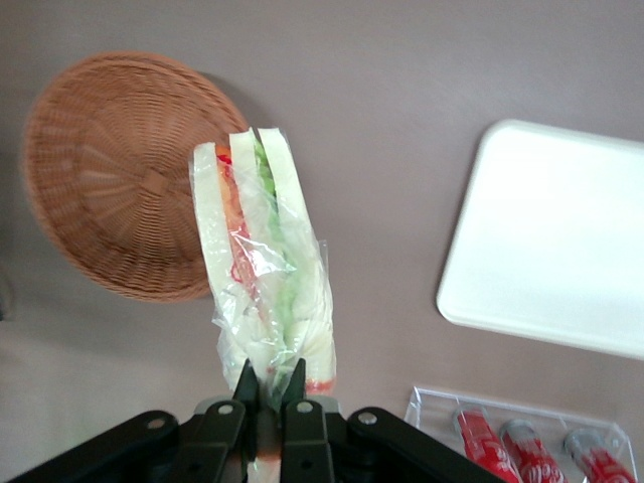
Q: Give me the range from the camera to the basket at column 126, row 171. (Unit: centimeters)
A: About 49.2 centimeters
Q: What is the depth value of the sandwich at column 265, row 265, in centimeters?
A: About 15.0 centimeters
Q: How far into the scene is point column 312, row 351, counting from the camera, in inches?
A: About 5.8 inches
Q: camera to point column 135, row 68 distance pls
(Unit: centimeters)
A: About 42.1 centimeters
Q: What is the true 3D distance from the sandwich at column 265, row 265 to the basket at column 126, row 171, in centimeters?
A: About 42.4 centimeters
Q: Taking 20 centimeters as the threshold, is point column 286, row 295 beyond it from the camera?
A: No
